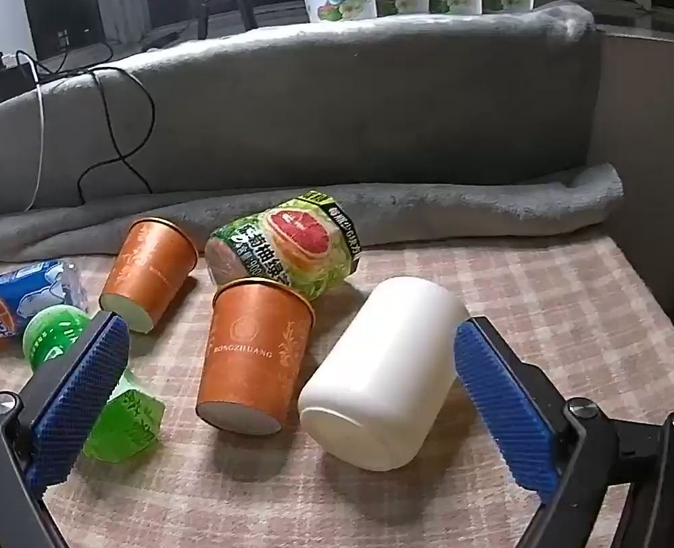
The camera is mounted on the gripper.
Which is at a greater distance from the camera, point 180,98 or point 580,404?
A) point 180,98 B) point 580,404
A) point 180,98
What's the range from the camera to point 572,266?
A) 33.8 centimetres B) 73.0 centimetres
A) 33.8 centimetres
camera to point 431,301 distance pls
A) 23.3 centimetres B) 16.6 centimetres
A) 23.3 centimetres
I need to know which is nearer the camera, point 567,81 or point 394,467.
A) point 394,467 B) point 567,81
A) point 394,467
